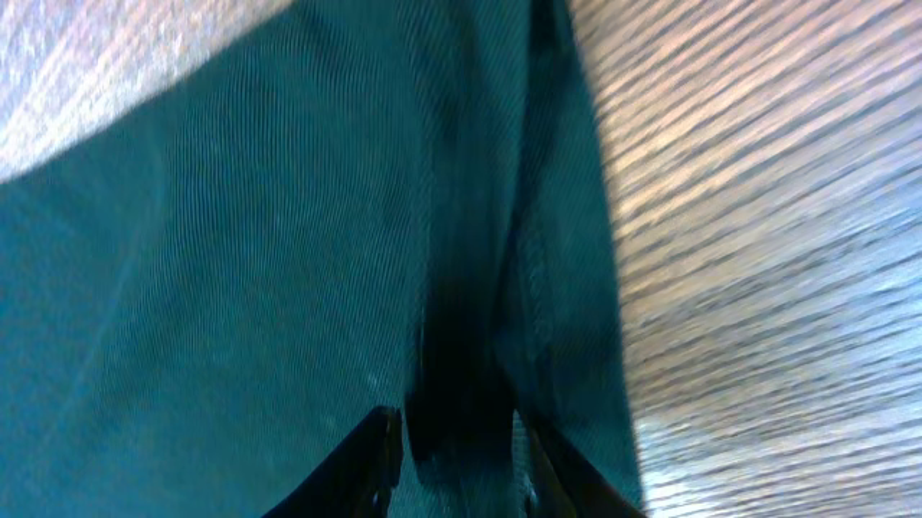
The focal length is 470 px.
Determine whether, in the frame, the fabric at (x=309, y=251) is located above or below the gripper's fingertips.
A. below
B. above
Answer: B
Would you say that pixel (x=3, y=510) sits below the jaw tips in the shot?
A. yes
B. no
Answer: A
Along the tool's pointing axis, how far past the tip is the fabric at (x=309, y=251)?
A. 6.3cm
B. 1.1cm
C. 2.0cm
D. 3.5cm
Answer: D
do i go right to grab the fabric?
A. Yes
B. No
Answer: B
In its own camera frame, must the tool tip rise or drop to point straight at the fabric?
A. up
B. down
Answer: A
